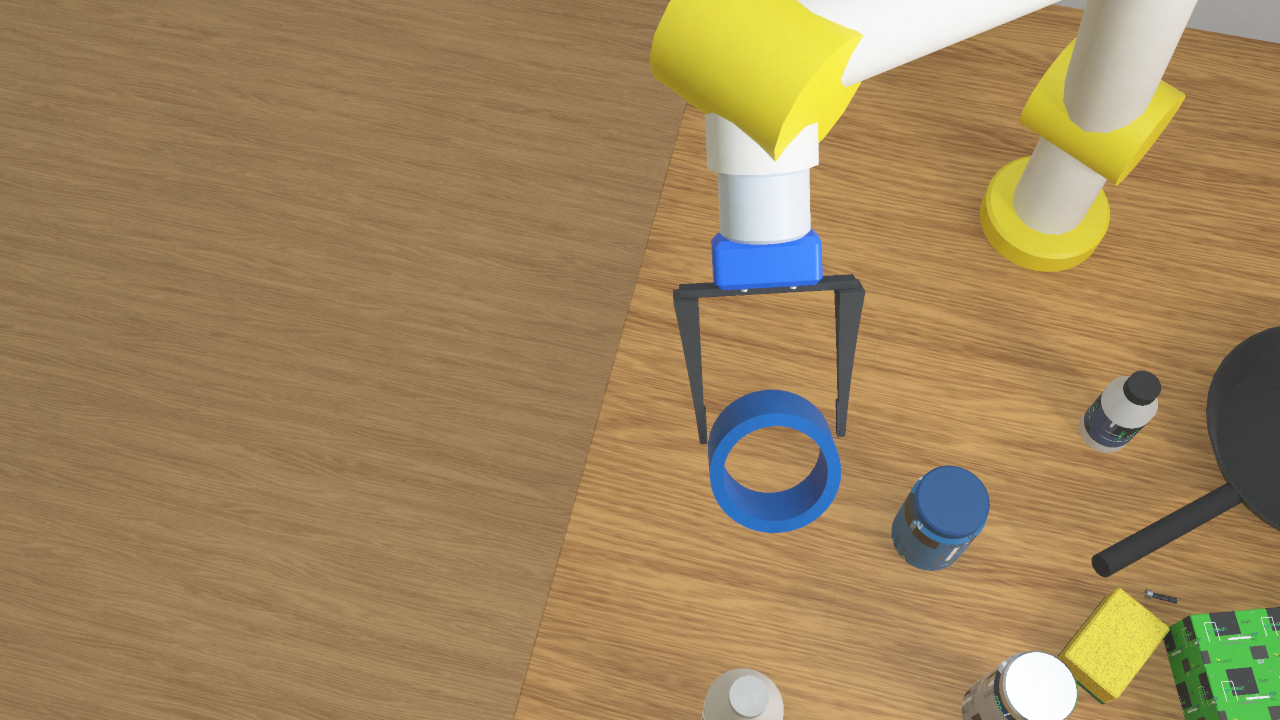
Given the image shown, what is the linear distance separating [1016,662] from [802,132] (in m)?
0.47

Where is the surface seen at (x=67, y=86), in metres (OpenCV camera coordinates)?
(-1.047, -0.500, 2.155)

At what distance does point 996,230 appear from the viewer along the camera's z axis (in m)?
1.25

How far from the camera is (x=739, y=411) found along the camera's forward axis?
86.5cm

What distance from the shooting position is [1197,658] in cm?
102.8

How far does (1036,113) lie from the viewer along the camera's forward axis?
110.1cm

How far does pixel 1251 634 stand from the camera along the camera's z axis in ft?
3.37

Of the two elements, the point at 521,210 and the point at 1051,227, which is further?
the point at 521,210

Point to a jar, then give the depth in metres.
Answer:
(940,518), 1.028 metres

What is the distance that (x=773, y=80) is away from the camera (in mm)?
729

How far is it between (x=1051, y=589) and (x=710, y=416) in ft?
1.20

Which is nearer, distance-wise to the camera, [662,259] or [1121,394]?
[1121,394]

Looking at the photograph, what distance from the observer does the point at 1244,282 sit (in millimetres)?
1252

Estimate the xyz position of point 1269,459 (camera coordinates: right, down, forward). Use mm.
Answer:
(621, 98, 1162)

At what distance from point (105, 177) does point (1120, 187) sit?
1662mm

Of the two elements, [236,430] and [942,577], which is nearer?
[942,577]

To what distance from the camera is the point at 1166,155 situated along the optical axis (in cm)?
132.2

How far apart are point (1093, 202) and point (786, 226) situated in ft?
2.00
